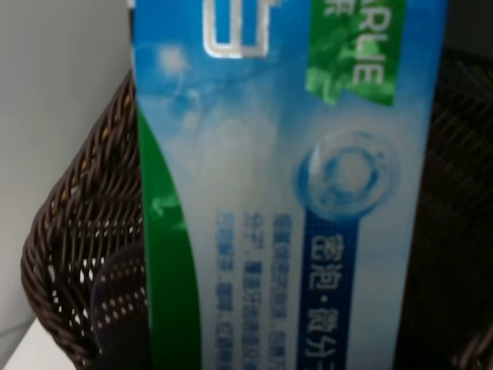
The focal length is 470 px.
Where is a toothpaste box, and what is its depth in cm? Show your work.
Pixel: (285, 108)
Opposite edges: (143, 185), (418, 185)
Apparent size = 418 - 143 = 275 px
Physical size ~ 4.5 cm
Distance = focal length * physical size / apparent size = 470 * 4.5 / 275 = 7.7 cm
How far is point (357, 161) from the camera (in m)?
0.076
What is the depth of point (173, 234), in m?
0.080
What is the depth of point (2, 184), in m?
0.335
